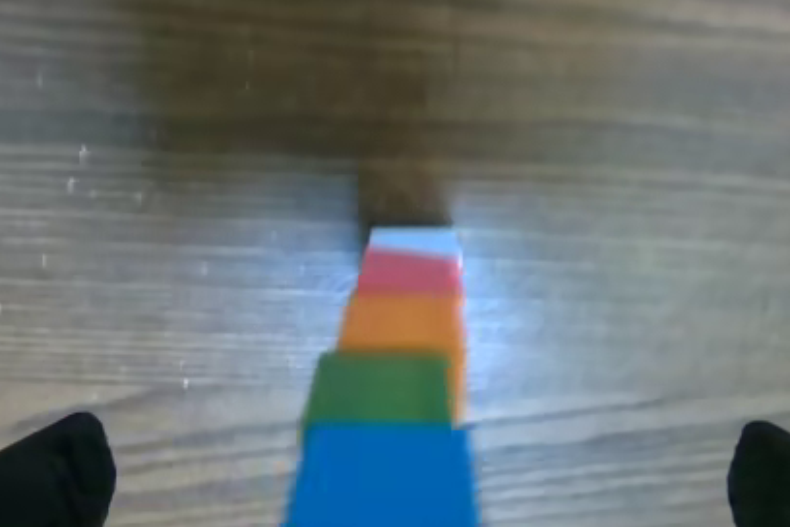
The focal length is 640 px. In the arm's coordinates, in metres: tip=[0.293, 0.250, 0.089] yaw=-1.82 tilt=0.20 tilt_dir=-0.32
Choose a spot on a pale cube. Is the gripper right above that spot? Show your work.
Pale cube: pixel (419, 247)
Spot straight below the gripper: (419, 453)
Offset right in the image ≈ 0.000 m
Offset up in the image ≈ 0.008 m
Image right, in the arm's axes = (cos(yaw), sin(yaw)) = (cos(-1.82), sin(-1.82)) = (-0.247, -0.969)
Image up, in the arm's axes = (-sin(yaw), cos(yaw)) = (0.969, -0.247)
Move = offset right · image right + offset up · image up = 0.000 · (-0.247, -0.969) + 0.008 · (0.969, -0.247) = (0.008, -0.002) m
Goal = tip + move = (0.293, 0.250) + (0.008, -0.002) = (0.301, 0.248) m
Length of the move = √(0.008² + (-0.002)²) = 0.008 m
Lined up (within 0.02 m)? 0.008 < 0.02, so yes
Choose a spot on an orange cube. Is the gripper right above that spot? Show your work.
Orange cube: pixel (405, 324)
Spot straight below the gripper: (419, 453)
Offset right in the image ≈ -0.002 m
Offset up in the image ≈ 0.006 m
Image right, in the arm's axes = (cos(yaw), sin(yaw)) = (cos(-1.82), sin(-1.82)) = (-0.247, -0.969)
Image up, in the arm's axes = (-sin(yaw), cos(yaw)) = (0.969, -0.247)
Move = offset right · image right + offset up · image up = -0.002 · (-0.247, -0.969) + 0.006 · (0.969, -0.247) = (0.006, 0.000) m
Goal = tip + move = (0.293, 0.250) + (0.006, 0.000) = (0.299, 0.250) m
Length of the move = √(0.006² + 0.000²) = 0.006 m
Lined up (within 0.02 m)? 0.006 < 0.02, so yes
